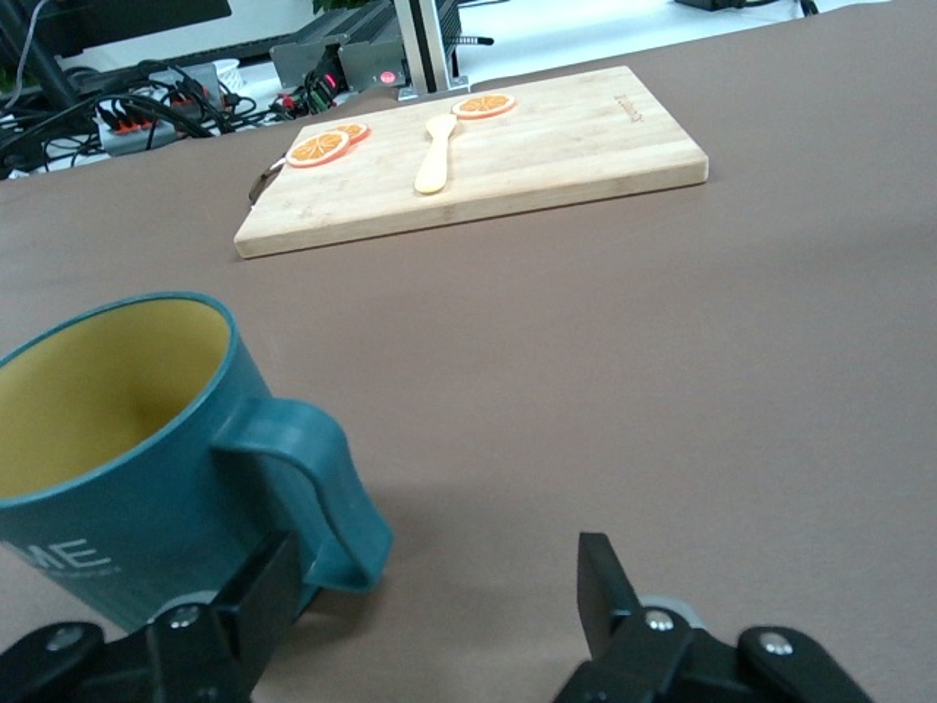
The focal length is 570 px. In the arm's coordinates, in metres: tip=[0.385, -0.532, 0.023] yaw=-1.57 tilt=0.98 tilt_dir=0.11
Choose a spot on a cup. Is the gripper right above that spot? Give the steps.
Cup: pixel (154, 460)
Spot straight below the gripper: (457, 621)
Offset right in the picture ~ -0.054 m
Offset up in the picture ~ -0.001 m
Picture right, in the arm's axes = (cos(yaw), sin(yaw)) = (cos(-1.57), sin(-1.57)) = (0.001, -1.000)
Picture up, in the arm's axes = (-sin(yaw), cos(yaw)) = (1.000, 0.001)
Move = offset right * picture right + offset up * picture up = -0.054 * (0.001, -1.000) + (-0.001) * (1.000, 0.001) = (-0.001, 0.054) m
New position = tip + move = (0.385, -0.532) + (-0.001, 0.054) = (0.384, -0.478) m
Length of the move = sqrt((-0.001)**2 + 0.054**2) = 0.054 m
Lined up (within 0.02 m)? 0.054 >= 0.02, so no
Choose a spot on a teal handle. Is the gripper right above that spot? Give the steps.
Teal handle: pixel (287, 431)
Spot straight below the gripper: (457, 621)
Offset right in the picture ~ -0.029 m
Offset up in the picture ~ 0.012 m
Picture right, in the arm's axes = (cos(yaw), sin(yaw)) = (cos(-1.57), sin(-1.57)) = (0.001, -1.000)
Picture up, in the arm's axes = (-sin(yaw), cos(yaw)) = (1.000, 0.001)
Move = offset right * picture right + offset up * picture up = -0.029 * (0.001, -1.000) + 0.012 * (1.000, 0.001) = (0.012, 0.029) m
New position = tip + move = (0.385, -0.532) + (0.012, 0.029) = (0.397, -0.503) m
Length of the move = sqrt(0.012**2 + 0.029**2) = 0.031 m
Lined up (within 0.02 m)? 0.031 >= 0.02, so no
